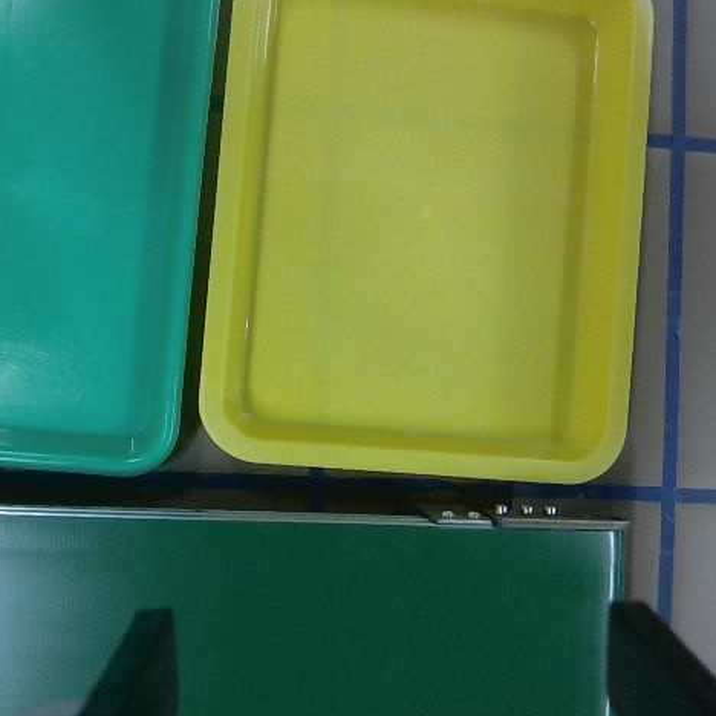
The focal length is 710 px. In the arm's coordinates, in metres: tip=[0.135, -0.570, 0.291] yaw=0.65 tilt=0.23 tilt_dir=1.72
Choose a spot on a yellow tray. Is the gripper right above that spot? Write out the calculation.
Yellow tray: pixel (427, 250)
Going straight down, the gripper lands at: (305, 496)
Offset right in the picture ≈ 0.081 m
Offset up in the picture ≈ 0.156 m
Picture right, in the arm's axes = (cos(yaw), sin(yaw)) = (cos(0.65), sin(0.65)) = (0.796, 0.605)
Picture up, in the arm's axes = (-sin(yaw), cos(yaw)) = (-0.605, 0.796)
Move = offset right * picture right + offset up * picture up = 0.081 * (0.796, 0.605) + 0.156 * (-0.605, 0.796) = (-0.030, 0.173) m
Goal = tip + move = (0.135, -0.570) + (-0.030, 0.173) = (0.105, -0.397) m
Distance to move = sqrt((-0.030)^2 + 0.173^2) = 0.176 m
Lined up (within 0.02 m)? 0.176 >= 0.02, so no
